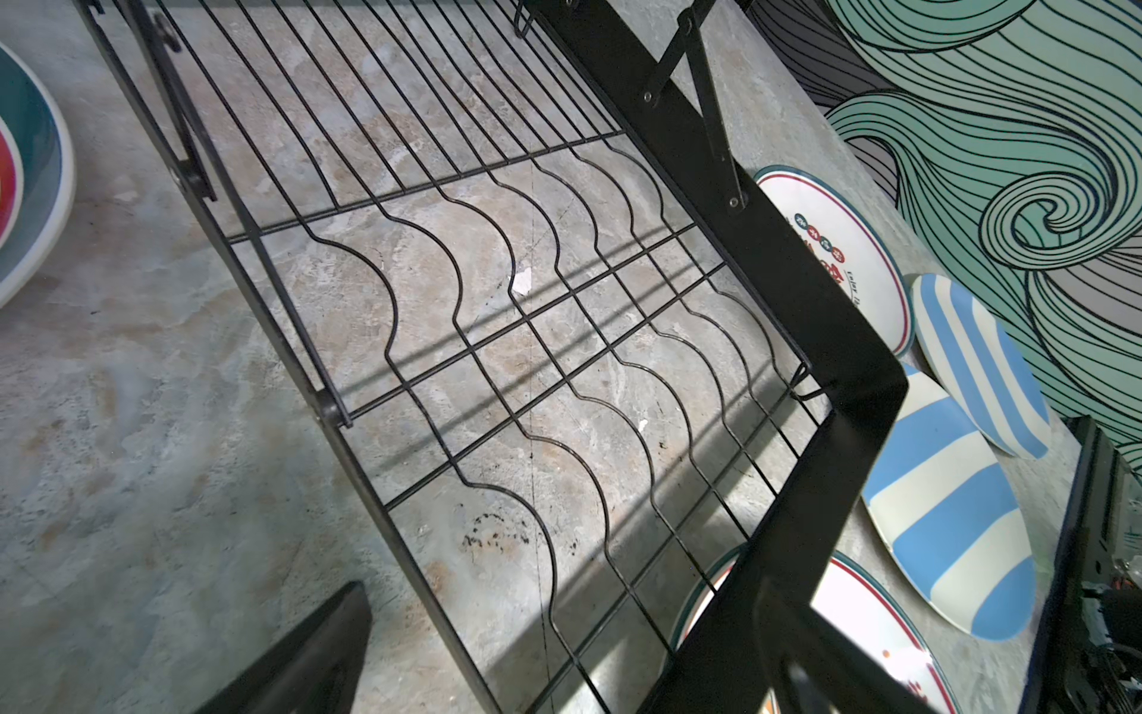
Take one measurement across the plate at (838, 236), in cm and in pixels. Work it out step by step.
Physical size ≈ 19.2 cm
Opposite edges: (781, 166), (912, 328)
Size in pixels = √((912 - 781)² + (328 - 166)²) = 208 px
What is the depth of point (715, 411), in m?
0.258
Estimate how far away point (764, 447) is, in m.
0.264
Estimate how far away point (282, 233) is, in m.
0.198
